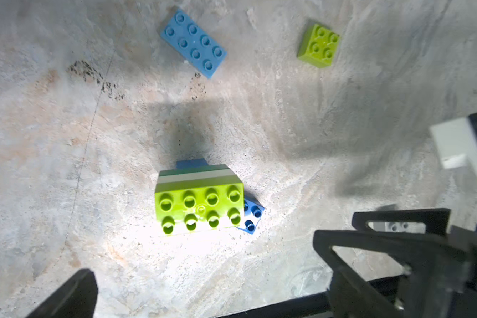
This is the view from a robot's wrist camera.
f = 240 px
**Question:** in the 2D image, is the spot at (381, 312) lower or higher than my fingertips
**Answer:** lower

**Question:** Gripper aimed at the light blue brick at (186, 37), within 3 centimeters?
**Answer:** no

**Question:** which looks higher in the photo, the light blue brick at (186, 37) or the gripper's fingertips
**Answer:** the light blue brick at (186, 37)

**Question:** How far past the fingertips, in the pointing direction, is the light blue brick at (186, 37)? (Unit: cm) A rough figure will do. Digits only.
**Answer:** 20

